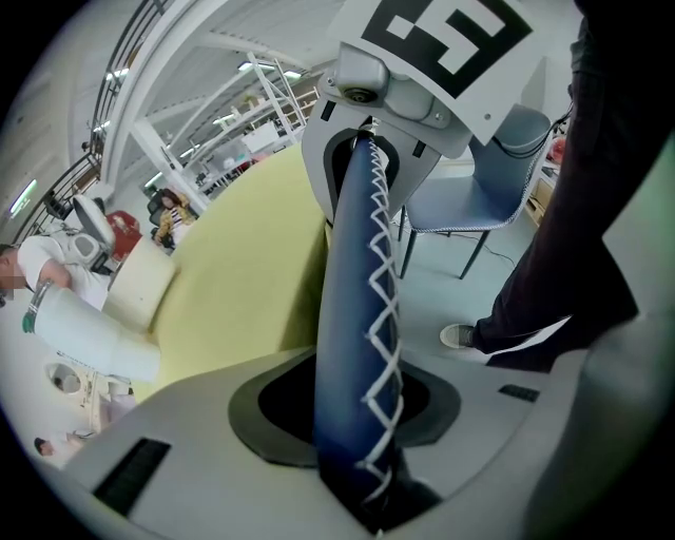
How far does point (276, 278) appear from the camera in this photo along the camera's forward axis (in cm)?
19.1

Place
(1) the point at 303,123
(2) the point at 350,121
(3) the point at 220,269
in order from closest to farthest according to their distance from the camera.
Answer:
(2) the point at 350,121
(3) the point at 220,269
(1) the point at 303,123

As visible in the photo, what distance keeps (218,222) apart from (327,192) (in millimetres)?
464

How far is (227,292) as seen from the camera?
212 millimetres

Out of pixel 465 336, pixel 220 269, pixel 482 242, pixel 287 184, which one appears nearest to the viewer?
pixel 220 269

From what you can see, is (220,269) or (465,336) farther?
(465,336)

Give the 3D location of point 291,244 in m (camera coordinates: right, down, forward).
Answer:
(-0.070, -0.032, 0.220)

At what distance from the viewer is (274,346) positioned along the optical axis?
5.59 inches

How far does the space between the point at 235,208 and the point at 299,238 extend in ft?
1.189

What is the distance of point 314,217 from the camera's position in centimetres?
23.8

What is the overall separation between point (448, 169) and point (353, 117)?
2.076 meters

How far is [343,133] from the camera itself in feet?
0.325

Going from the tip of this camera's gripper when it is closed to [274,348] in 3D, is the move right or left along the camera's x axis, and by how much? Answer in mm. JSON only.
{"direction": "left", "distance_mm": 73}

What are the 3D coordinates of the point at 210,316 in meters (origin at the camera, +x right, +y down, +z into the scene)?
(-0.197, 0.076, 0.196)

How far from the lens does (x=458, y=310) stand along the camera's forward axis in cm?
71.8

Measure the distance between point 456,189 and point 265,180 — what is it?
80.8cm

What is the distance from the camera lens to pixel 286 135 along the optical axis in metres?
1.399

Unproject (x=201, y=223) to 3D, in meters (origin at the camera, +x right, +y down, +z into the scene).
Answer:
(-0.562, -0.176, 0.514)

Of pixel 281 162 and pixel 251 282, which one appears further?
pixel 281 162

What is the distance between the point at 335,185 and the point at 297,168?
1.311 ft

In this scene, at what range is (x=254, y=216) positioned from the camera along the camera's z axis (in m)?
0.327

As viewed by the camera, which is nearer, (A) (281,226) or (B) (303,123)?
(A) (281,226)

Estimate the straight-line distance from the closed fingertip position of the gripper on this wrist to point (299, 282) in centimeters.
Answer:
9.5

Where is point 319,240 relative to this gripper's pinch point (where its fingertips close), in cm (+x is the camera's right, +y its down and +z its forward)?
(-3.7, -8.7, 9.9)

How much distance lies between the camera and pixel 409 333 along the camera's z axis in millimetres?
758

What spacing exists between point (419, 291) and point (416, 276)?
3.77 inches

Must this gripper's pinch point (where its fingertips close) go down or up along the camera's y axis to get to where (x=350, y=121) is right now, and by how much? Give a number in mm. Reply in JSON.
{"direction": "up", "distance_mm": 156}
